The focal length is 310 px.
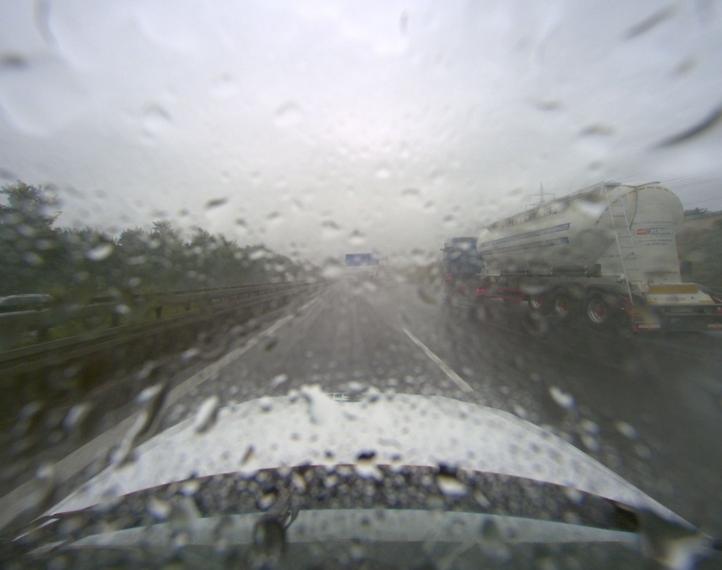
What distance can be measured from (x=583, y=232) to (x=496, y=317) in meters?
6.67

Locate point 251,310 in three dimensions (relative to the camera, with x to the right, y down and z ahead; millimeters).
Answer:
(-4321, 963, 12068)

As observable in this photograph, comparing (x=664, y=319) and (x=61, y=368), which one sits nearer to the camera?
(x=61, y=368)

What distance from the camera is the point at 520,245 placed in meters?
11.8

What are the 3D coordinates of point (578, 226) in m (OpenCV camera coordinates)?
(5.93, -1.61, 8.89)

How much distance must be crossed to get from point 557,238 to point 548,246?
0.61 metres

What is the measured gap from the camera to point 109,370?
16.4 ft

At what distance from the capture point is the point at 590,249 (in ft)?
28.7

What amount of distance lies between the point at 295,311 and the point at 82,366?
9.50 metres

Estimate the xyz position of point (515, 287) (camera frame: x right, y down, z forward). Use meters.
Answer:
(6.02, 0.06, 12.67)

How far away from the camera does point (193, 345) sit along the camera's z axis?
733cm

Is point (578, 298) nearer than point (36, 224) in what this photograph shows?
Yes

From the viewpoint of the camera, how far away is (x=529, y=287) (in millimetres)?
12894

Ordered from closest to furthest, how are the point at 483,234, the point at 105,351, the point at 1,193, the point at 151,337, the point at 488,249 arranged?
the point at 105,351 → the point at 151,337 → the point at 488,249 → the point at 483,234 → the point at 1,193

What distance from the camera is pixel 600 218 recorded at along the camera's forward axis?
808 cm

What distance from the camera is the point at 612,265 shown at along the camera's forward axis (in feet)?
26.4

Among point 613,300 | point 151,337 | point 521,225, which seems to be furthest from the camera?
point 521,225

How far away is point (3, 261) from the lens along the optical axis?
24865mm

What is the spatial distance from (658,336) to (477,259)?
453 inches

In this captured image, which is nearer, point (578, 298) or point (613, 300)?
point (613, 300)

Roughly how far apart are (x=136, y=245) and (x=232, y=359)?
167 ft

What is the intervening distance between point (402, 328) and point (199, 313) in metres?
5.54

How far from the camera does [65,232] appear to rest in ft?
110
